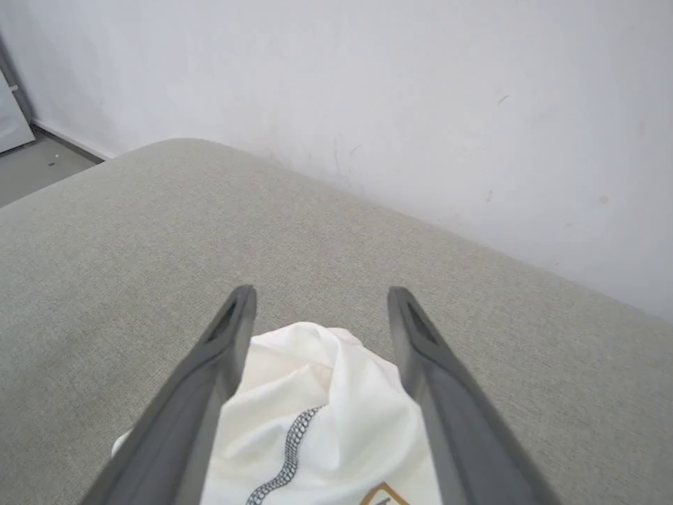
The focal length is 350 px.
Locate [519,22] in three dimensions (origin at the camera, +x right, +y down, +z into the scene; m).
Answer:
(0.198, -0.250, 0.372)

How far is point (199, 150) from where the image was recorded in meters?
0.53

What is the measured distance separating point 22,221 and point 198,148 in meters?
0.26

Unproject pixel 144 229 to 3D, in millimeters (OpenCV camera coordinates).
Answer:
(-204, -24, 358)

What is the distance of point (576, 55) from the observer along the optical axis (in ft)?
1.19

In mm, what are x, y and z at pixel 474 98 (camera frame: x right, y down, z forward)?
(176, -197, 445)

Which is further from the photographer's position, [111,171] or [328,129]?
[328,129]

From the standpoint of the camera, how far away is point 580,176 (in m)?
0.43

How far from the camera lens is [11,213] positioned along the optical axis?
36.4 cm

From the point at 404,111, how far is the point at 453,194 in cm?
14.4

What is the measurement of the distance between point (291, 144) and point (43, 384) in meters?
0.54

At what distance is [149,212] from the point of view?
0.38 meters

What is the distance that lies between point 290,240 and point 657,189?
0.42m

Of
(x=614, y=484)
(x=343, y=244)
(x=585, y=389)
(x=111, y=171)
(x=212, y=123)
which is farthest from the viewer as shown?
(x=212, y=123)

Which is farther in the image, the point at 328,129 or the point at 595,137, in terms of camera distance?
the point at 328,129

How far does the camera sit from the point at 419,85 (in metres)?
0.47

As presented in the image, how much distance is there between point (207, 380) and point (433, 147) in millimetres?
504

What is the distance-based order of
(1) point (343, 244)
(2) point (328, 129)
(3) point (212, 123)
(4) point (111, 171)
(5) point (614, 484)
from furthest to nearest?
(3) point (212, 123) → (2) point (328, 129) → (4) point (111, 171) → (1) point (343, 244) → (5) point (614, 484)

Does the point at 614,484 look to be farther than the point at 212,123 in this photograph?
No

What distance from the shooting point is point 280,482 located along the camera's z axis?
188mm

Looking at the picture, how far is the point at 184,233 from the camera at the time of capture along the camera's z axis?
0.36 meters

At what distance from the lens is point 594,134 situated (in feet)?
1.30

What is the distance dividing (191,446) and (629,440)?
30.0 centimetres
